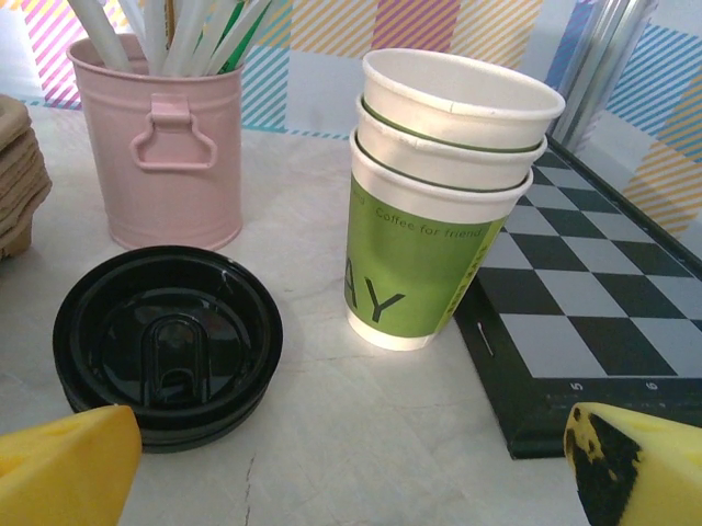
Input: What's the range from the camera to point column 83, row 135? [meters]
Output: Looks like 0.404 meters.
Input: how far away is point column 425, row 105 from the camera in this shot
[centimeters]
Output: It's 15.9 centimeters away.
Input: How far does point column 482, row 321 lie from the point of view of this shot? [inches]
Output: I'd say 9.5 inches.
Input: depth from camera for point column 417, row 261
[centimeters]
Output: 20.2 centimeters.
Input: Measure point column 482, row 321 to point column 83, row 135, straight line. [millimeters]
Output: Looks like 394 millimeters.
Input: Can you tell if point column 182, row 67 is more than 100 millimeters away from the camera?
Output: Yes
